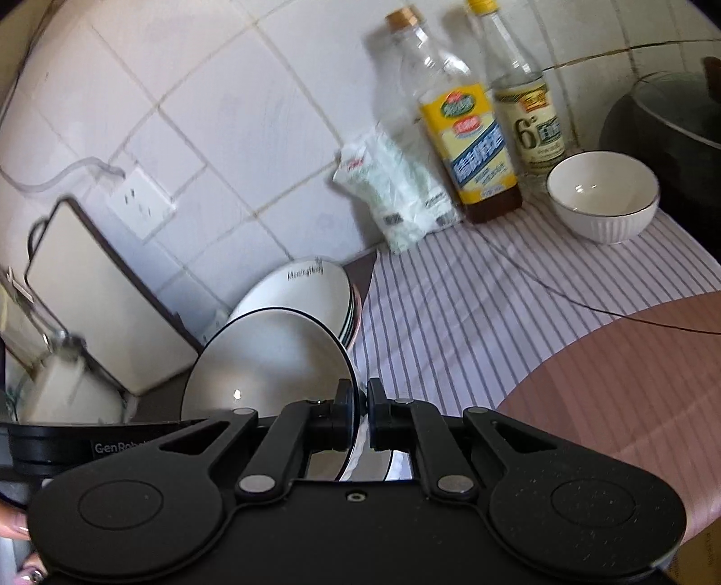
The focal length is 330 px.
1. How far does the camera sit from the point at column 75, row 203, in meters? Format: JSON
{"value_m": 0.351}
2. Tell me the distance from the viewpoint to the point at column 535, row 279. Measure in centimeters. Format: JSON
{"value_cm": 29.7}
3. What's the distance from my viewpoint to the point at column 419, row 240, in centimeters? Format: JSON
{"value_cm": 41.9}
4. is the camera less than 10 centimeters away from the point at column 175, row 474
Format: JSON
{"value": true}
